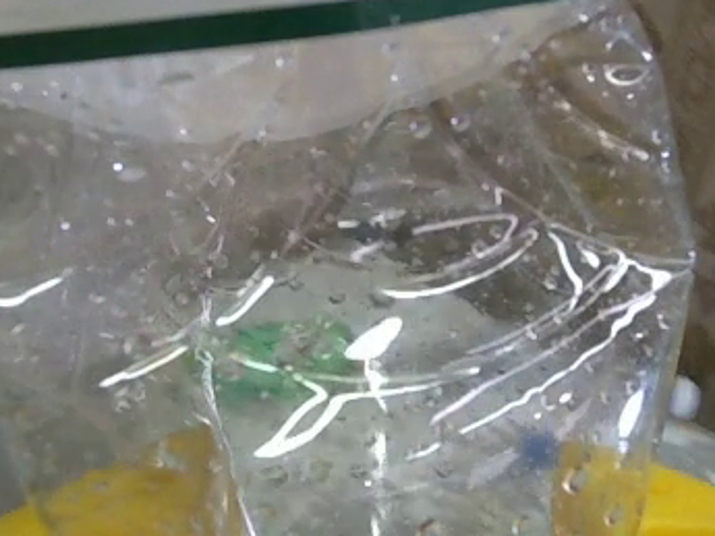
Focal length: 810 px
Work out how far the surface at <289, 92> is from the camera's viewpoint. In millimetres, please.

88 millimetres

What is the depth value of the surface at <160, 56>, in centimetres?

8.5 centimetres

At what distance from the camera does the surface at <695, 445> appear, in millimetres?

692 millimetres

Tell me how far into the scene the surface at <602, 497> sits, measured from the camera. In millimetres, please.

73 millimetres

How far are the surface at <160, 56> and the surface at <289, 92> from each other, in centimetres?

1.4 centimetres

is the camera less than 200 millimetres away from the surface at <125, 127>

Yes

